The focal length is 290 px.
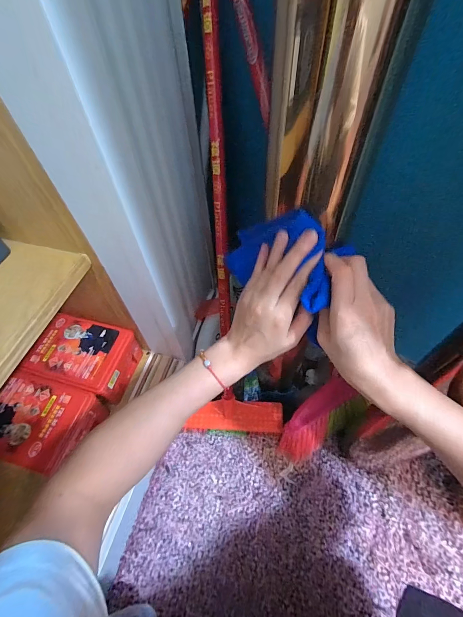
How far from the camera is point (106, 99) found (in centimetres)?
27.2

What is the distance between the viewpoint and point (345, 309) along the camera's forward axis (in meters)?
0.281

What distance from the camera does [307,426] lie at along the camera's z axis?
59.2cm

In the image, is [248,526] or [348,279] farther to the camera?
[248,526]

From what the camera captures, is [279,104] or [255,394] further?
[255,394]

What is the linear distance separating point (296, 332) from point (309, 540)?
0.465 metres

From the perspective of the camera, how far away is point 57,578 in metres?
0.215

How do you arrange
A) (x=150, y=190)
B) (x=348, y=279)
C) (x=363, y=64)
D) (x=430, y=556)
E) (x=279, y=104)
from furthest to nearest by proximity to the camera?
1. (x=430, y=556)
2. (x=150, y=190)
3. (x=348, y=279)
4. (x=279, y=104)
5. (x=363, y=64)

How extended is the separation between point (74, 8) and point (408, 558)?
0.869 metres

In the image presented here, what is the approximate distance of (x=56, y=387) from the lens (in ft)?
1.733

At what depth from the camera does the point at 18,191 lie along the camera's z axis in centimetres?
34.4

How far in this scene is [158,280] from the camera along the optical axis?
1.537ft

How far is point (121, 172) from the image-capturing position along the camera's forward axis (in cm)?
31.3

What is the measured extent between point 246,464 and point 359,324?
480 mm

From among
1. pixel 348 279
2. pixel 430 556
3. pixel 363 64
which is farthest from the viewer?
pixel 430 556

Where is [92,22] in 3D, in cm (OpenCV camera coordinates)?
(-11.9, -24.5, 24.3)

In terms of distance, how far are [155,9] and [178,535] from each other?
816mm

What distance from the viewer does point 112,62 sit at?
277 millimetres

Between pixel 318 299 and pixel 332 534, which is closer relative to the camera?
pixel 318 299

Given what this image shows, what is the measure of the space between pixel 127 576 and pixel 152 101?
2.521ft

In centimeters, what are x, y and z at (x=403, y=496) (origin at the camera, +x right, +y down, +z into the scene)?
(33.7, 36.8, 58.5)

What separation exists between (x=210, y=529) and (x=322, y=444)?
27.6cm

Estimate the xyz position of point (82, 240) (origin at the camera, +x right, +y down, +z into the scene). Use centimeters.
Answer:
(-20.7, -9.5, 40.2)
